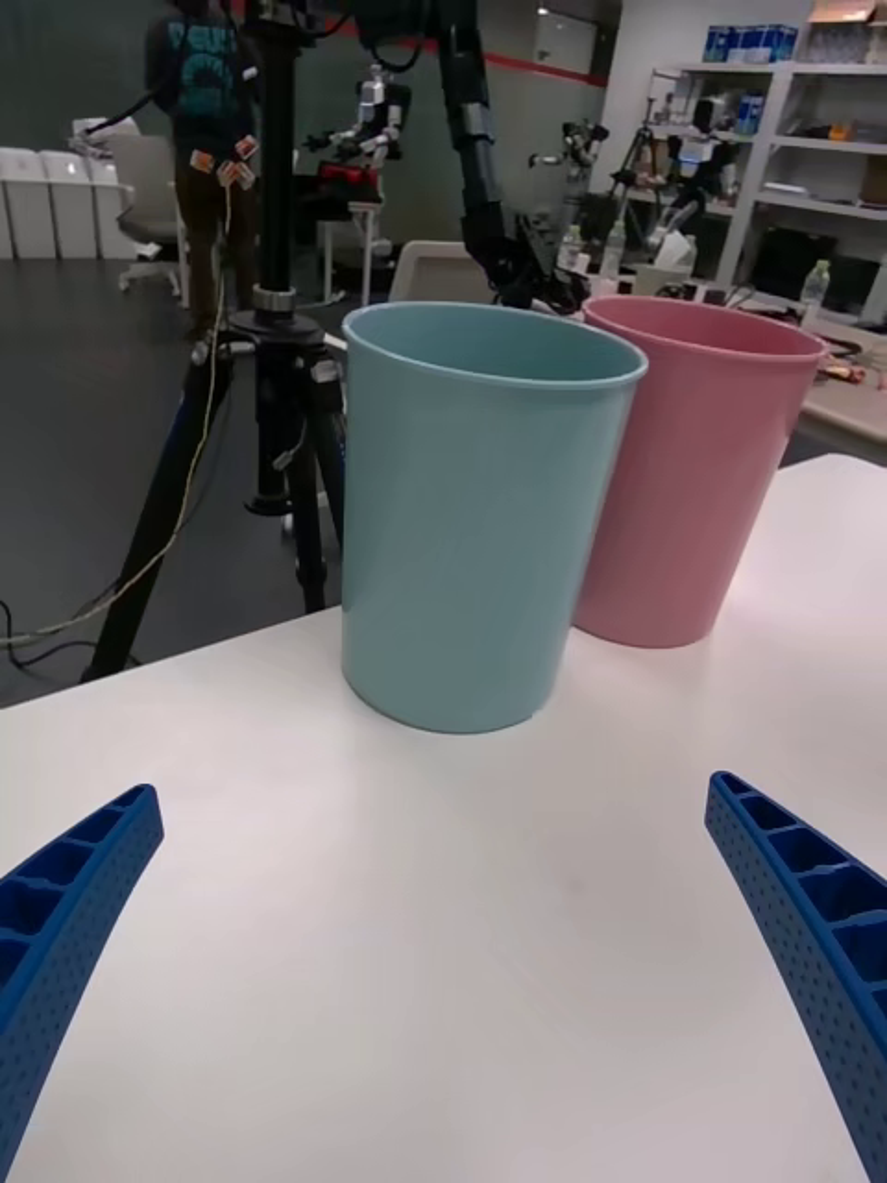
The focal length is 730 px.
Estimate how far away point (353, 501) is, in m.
0.40
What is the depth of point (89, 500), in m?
2.44
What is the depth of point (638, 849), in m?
0.39
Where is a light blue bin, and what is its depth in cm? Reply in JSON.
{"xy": [475, 487], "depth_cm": 35.2}
